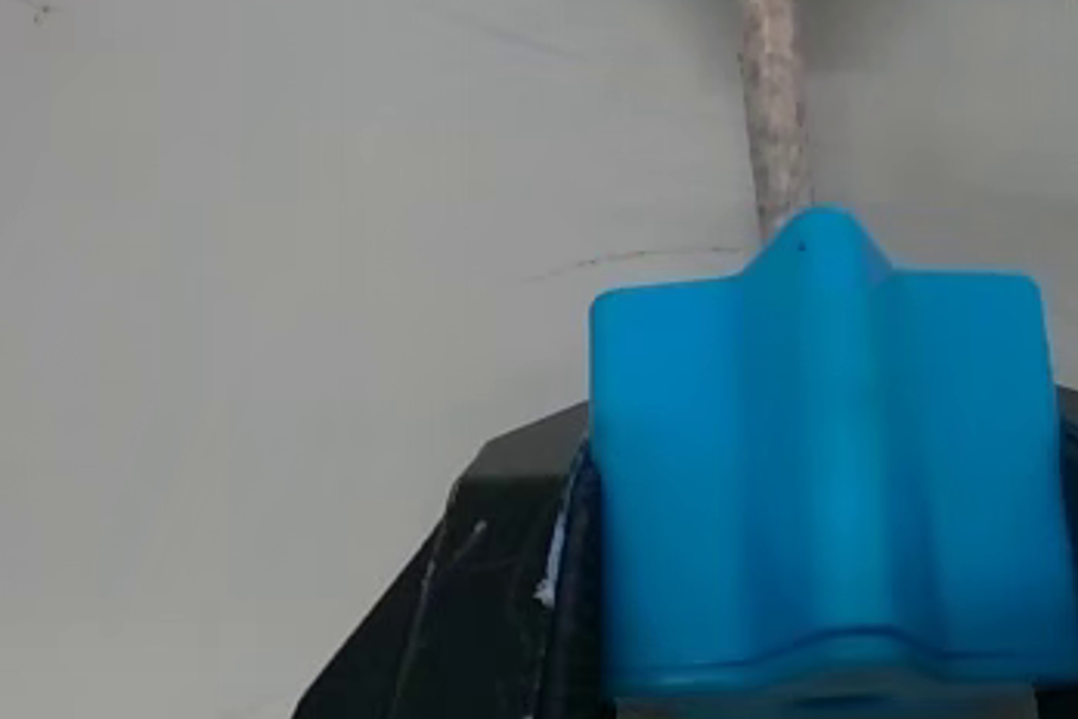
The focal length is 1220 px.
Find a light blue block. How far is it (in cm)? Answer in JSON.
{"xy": [828, 419], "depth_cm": 7.4}
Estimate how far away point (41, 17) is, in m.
0.125
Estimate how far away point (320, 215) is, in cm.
11.3
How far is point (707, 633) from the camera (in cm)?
7.5
